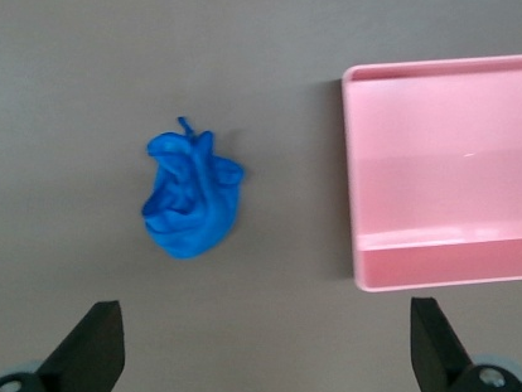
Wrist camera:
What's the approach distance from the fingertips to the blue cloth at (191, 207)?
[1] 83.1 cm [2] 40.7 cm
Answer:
[2]
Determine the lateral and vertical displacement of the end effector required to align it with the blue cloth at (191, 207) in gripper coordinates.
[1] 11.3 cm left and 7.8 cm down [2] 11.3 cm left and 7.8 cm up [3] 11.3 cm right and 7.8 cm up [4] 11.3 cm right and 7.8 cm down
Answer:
[1]
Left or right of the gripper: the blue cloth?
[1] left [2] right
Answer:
[1]
